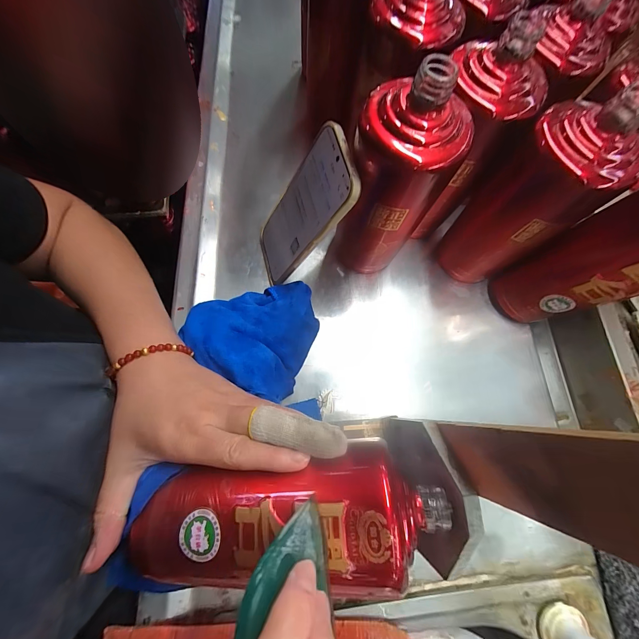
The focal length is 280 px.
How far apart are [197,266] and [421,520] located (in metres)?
0.319

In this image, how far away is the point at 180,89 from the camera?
0.733 metres

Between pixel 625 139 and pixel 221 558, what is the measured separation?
1.222ft

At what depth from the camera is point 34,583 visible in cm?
17.0

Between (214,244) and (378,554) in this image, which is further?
(214,244)

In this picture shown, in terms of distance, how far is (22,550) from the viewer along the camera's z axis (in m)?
0.167

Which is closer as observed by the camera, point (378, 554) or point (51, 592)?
point (378, 554)

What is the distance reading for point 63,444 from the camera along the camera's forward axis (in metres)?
0.185

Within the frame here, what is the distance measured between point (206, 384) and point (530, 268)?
0.343 m

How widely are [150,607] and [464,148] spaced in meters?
0.438

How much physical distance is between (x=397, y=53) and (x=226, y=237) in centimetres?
25.4

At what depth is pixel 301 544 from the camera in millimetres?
137

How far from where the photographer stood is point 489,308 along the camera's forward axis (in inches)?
13.91

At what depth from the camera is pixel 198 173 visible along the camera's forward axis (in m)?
0.367

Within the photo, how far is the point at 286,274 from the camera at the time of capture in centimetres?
31.4

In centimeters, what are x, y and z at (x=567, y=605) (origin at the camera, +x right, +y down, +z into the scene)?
(21.9, 25.2, 25.0)

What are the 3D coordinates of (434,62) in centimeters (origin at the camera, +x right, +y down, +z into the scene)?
(7.1, -15.9, 17.6)

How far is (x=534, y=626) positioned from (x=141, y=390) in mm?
395

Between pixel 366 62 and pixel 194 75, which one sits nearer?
pixel 366 62

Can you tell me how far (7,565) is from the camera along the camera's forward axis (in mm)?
159

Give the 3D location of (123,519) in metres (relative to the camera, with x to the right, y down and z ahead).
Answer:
(-0.126, 0.129, 0.182)

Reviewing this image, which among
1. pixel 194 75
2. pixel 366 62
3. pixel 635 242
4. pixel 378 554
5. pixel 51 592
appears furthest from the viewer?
pixel 194 75

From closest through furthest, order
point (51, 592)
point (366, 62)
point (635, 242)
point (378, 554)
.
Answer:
point (378, 554) < point (51, 592) < point (635, 242) < point (366, 62)
